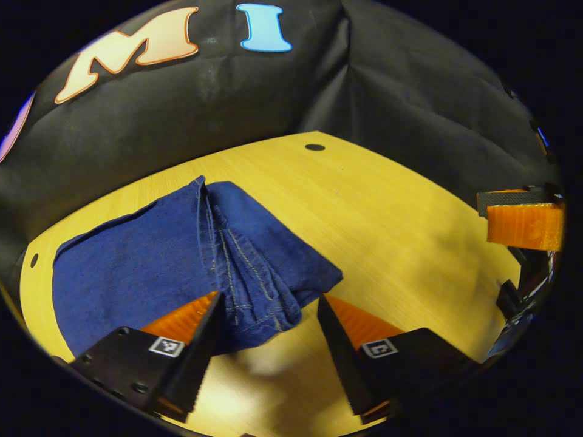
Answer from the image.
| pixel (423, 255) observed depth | 213 mm |
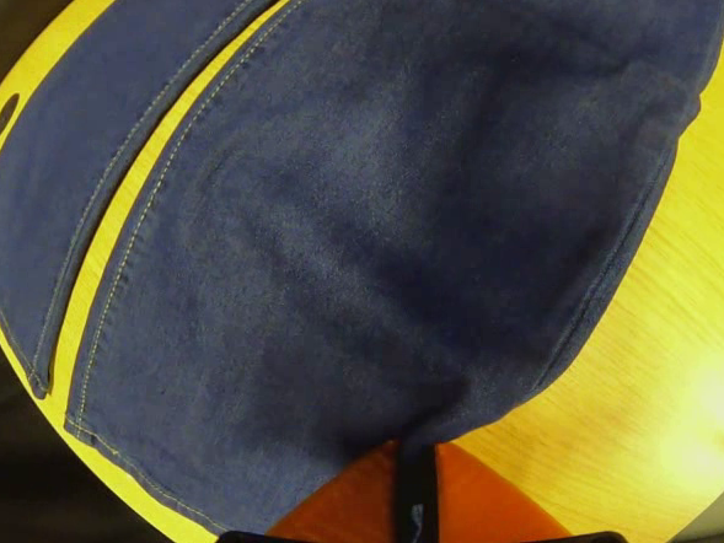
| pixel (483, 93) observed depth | 109 mm |
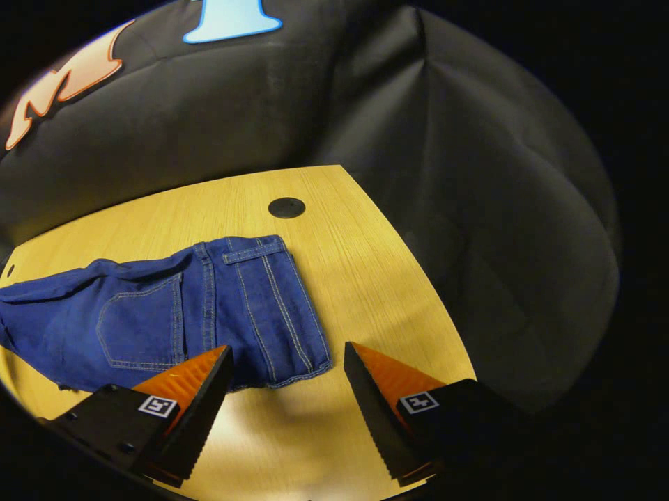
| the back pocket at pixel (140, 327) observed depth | 139 mm |
